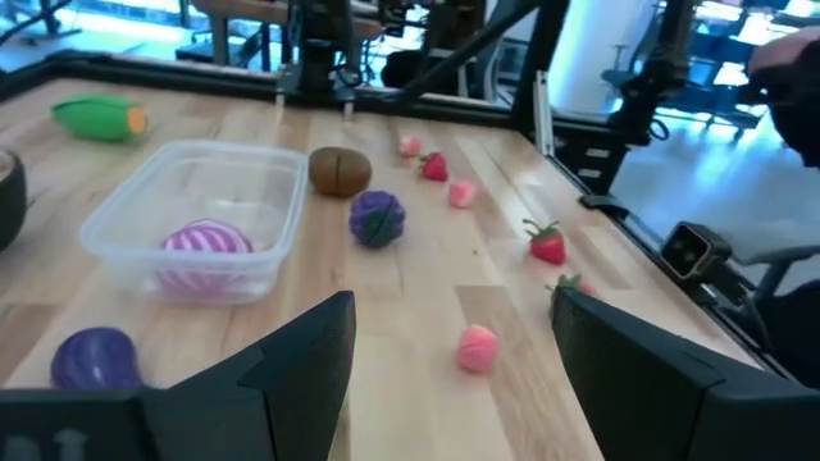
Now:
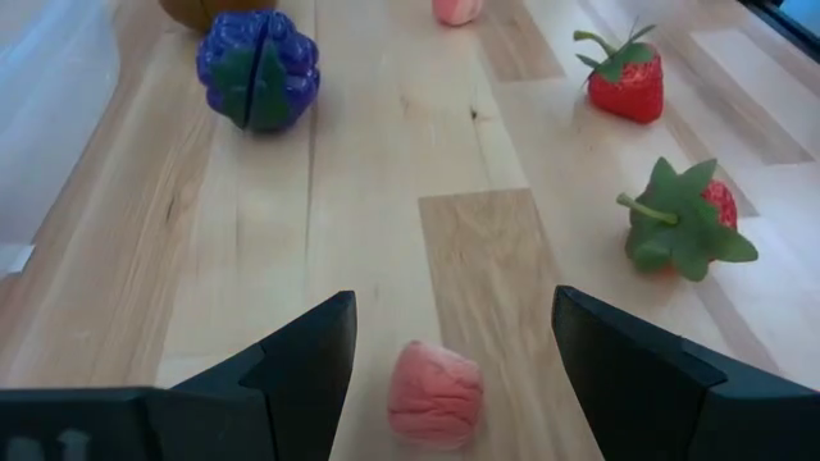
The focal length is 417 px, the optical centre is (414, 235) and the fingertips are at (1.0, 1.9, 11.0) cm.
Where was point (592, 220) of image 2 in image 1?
[535, 302]
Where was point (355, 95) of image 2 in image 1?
[414, 236]
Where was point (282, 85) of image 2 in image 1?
[393, 226]
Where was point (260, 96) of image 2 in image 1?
[382, 230]
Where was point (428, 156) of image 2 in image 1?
[455, 268]
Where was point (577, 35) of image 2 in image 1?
[524, 220]
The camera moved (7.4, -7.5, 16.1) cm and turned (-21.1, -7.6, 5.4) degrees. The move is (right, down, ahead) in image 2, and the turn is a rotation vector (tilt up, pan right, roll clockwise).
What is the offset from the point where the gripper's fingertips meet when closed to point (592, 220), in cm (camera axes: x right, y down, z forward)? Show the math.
Same point in image 1: (535, 302)
Lens distortion: small
Without the rotation = (535, 302) rotated by (21.1, 7.6, -5.4) degrees = (599, 131)
Disparity in y = 131 - 220 = -89 px
Pixels from centre = 131 - 235 = -104 px
Depth = (focal length * move down - pixels from centre * move ahead) / disparity = (417 * (-7.5) - (-104) * 16.1) / (-89) = (-3127.5 - (-1674.4)) / (-89) = -1453.1 / (-89) = 16.3 cm
Right of the camera = (x - centre x) * depth / focal length = (592 - 414) * 16.3 / 417 = 7.0 cm
Down from the camera = (y - centre y) * depth / focal length = (220 - 235) * 16.3 / 417 = -0.6 cm
Offset = (right, down, depth) - fingertips = (7.0, -0.6, 16.3) - (1.0, 1.9, 11.0) = (6.0, -2.5, 5.3) cm
Between the fingers? no
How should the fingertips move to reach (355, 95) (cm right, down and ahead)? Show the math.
Same point in image 1: (414, 236)
Lens distortion: small
Without the rotation = (414, 236) rotated by (21.1, 7.6, -5.4) degrees = (465, 72)
Disparity in x = 465 - 355 = 110 px
Pixels from centre = 465 - 414 = 51 px
Depth = (focal length * move right - pixels from centre * move ahead) / disparity = (417 * 7.4 - 51 * 16.1) / 110 = (3085.8 - 821.1) / 110 = 2264.7 / 110 = 20.6 cm
Right of the camera = (x - centre x) * depth / focal length = (355 - 414) * 20.6 / 417 = -2.9 cm
Down from the camera = (y - centre y) * depth / focal length = (95 - 235) * 20.6 / 417 = -6.9 cm
Offset = (right, down, depth) - fingertips = (-2.9, -6.9, 20.6) - (1.0, 1.9, 11.0) = (-3.9, -8.8, 9.6) cm
Between the fingers? no
